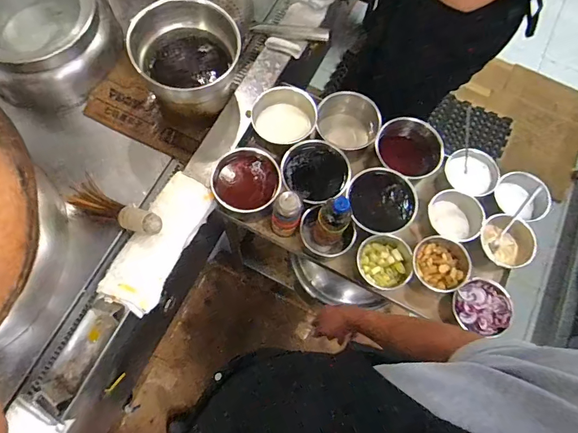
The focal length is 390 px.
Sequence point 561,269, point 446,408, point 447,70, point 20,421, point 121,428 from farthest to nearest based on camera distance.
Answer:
point 561,269, point 121,428, point 447,70, point 20,421, point 446,408

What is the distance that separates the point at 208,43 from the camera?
95.2cm

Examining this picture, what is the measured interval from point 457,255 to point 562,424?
70.9 centimetres

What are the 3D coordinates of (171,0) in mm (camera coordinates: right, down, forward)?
(-251, -457, 825)

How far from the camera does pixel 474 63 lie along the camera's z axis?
1137 mm

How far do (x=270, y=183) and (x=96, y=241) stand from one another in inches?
19.10

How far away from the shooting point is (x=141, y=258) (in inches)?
32.46

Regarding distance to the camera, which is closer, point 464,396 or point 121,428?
point 464,396

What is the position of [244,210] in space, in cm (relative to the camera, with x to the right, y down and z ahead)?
(-10.4, -1.2, 87.8)

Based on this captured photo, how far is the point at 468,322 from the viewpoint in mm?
815

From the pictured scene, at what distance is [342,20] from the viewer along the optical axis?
72.65 inches

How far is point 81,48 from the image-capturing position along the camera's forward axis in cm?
101.2

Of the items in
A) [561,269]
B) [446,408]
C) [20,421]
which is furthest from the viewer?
[561,269]

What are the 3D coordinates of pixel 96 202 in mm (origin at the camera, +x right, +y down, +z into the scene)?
(-468, -34, 912)

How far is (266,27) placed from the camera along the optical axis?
1047 mm

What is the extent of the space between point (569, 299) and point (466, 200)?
3.208 ft

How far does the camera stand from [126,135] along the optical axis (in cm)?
102.1

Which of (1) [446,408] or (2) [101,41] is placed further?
(2) [101,41]

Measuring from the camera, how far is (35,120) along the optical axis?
3.399 ft

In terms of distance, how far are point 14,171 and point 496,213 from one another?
39.69 inches

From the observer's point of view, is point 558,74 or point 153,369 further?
point 558,74

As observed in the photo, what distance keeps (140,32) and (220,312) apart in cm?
118.5

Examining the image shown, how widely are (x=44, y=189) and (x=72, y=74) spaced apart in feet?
1.085
